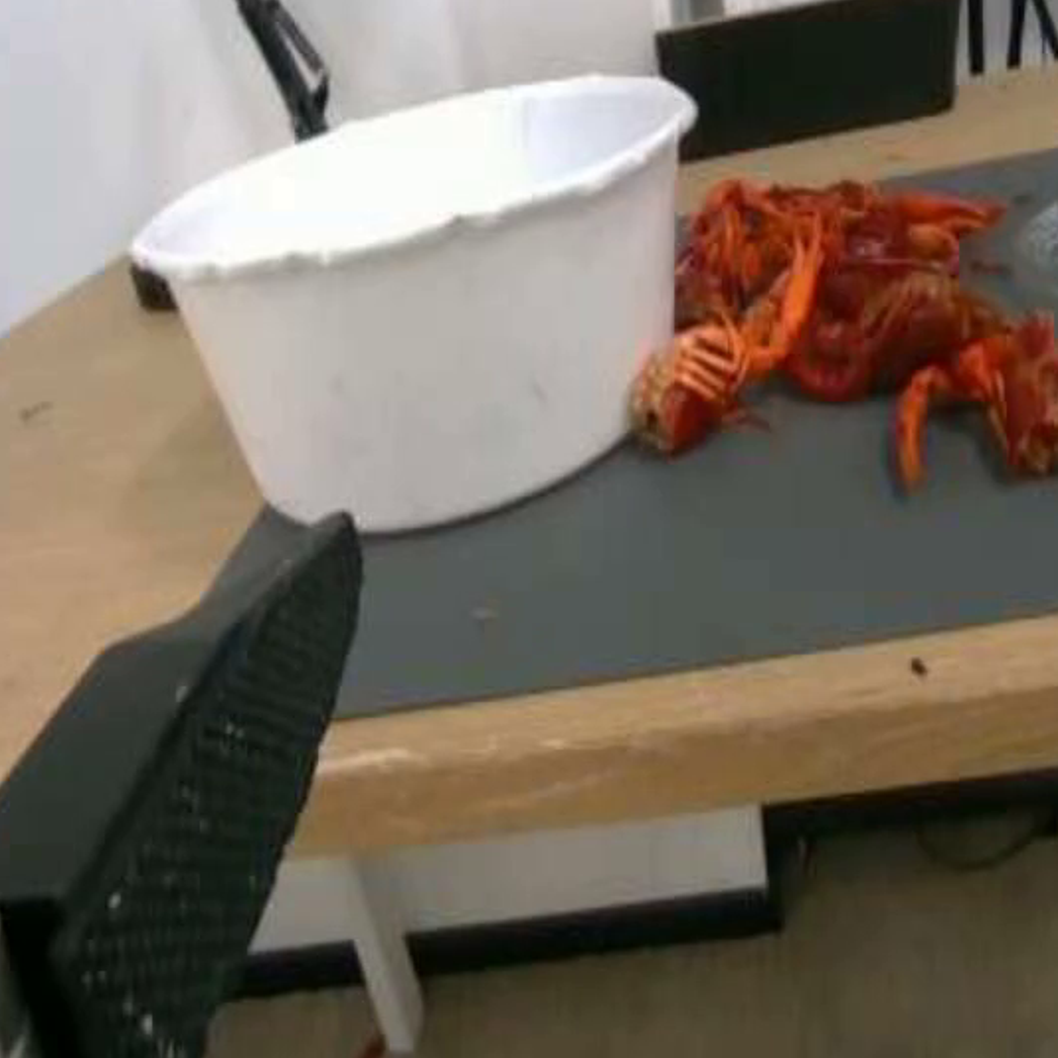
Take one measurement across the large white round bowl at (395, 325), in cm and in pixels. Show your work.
Physical size ≈ 17.8 cm
Opposite edges: (218, 395), (673, 218)
Size in the image = sqrt((673 - 218)^2 + (395 - 218)^2) = 488 px
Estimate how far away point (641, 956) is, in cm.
118.4
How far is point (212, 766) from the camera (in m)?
0.09
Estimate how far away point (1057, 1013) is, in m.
1.04
